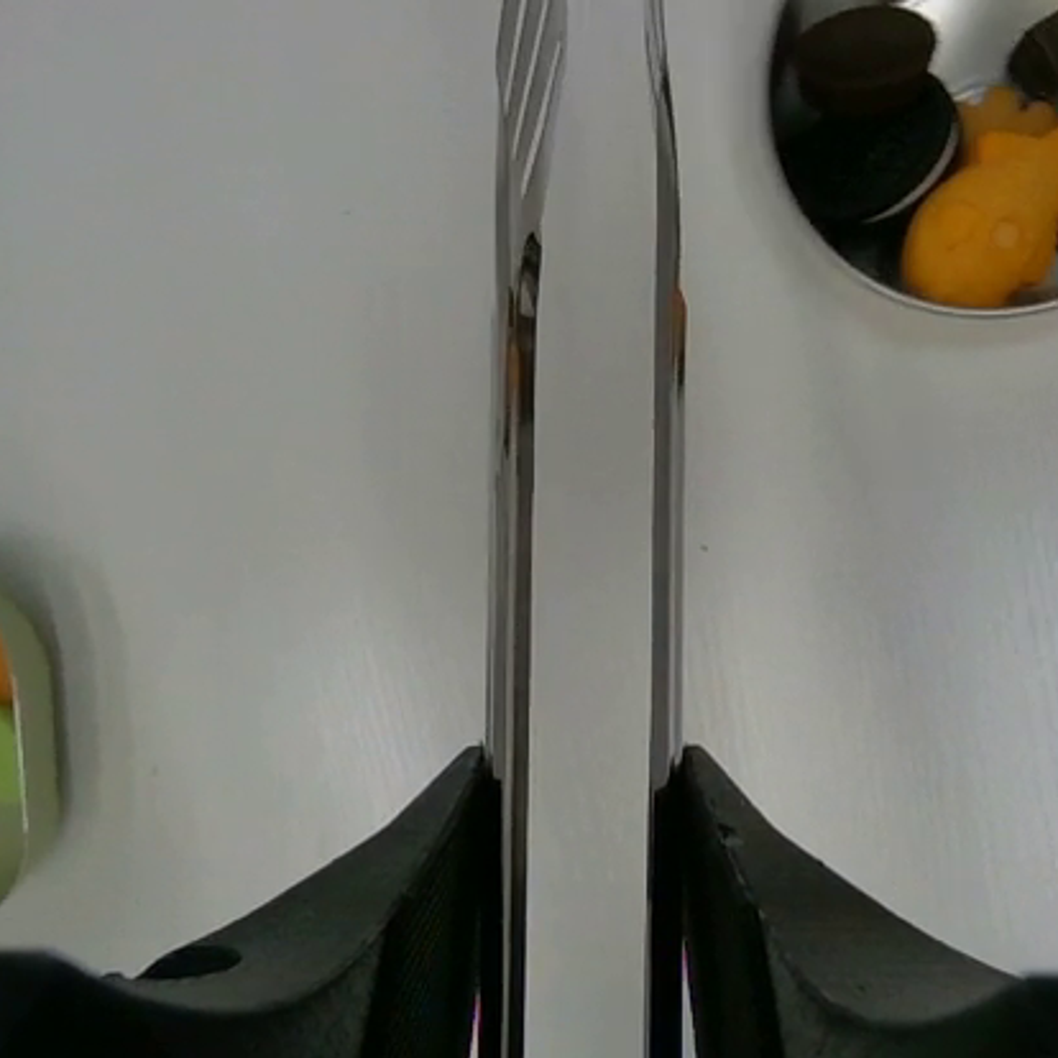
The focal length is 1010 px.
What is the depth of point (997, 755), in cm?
30.7
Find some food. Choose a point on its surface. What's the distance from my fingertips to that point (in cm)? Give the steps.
Where the fingertips would meet: at (580, 758), depth ≈ 14.9 cm
Food: at (982, 236), depth ≈ 25.2 cm
Forward = object depth - fingertip depth = 25.2 - 14.9 = 10.3 cm
Right of the fingertips ≈ 9.9 cm
Down from the fingertips ≈ -11.8 cm
Distance = sqrt(forward^2 + right^2 + down^2) = sqrt(10.3^2 + 9.9^2 + (-11.8)^2) = 18.5 cm
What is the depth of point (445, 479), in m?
0.345
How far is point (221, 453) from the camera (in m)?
0.368
